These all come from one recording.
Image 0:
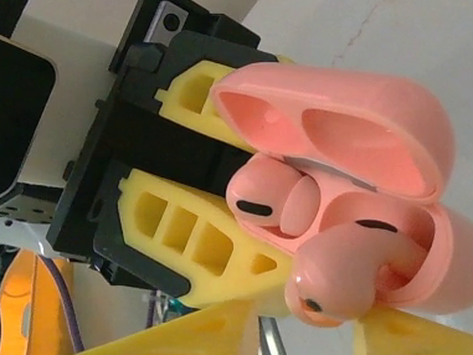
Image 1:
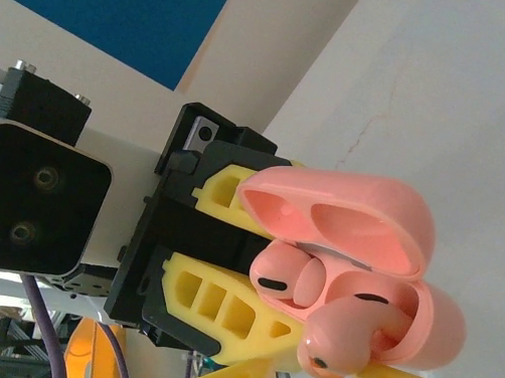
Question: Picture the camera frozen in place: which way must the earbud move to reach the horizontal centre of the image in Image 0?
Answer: Left

